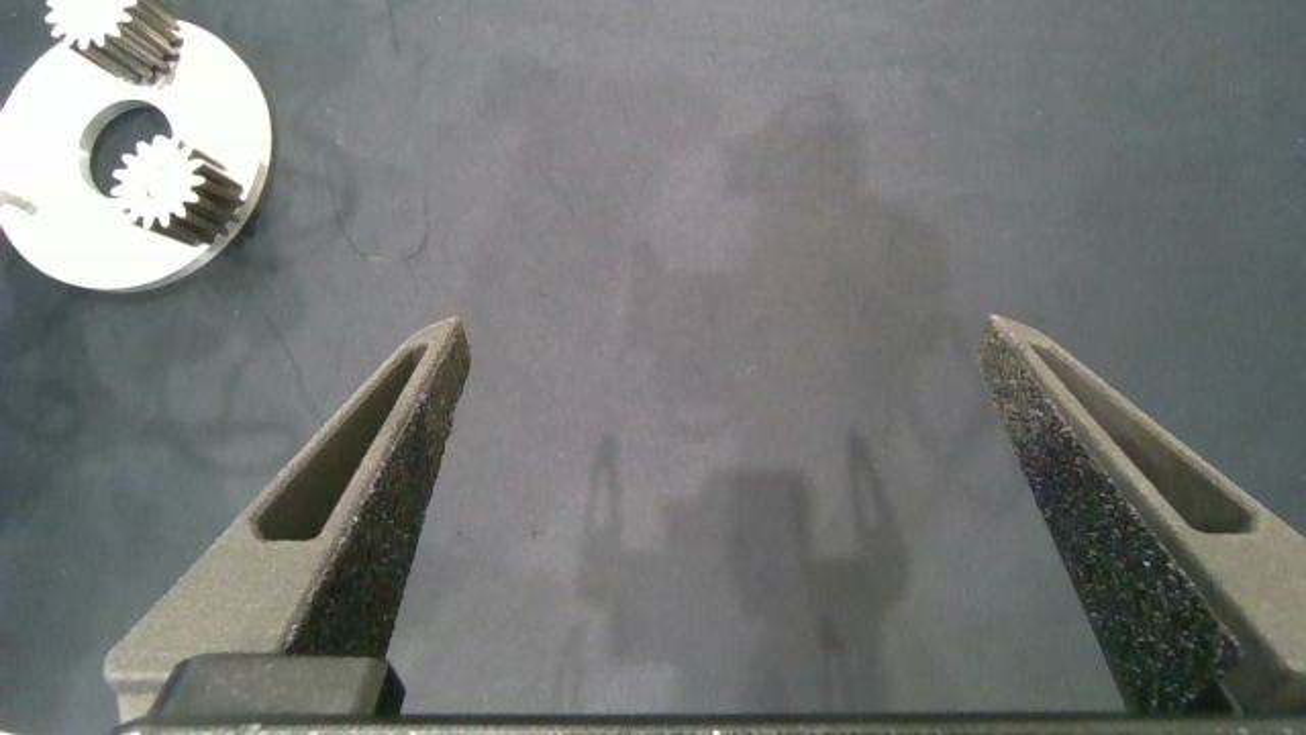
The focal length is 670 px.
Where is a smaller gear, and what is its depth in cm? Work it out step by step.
Pixel: (178, 192)
Endpoints: (153, 232), (199, 152)
Apparent span = √((199 - 153)² + (232 - 152)²) = 92 px
Actual span ≈ 4.0 cm
Depth = focal length × actual span / apparent span = 670 × 4.0 / 92 = 29.1 cm
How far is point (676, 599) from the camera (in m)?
0.275
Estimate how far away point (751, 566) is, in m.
0.274
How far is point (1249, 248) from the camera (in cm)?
27.4
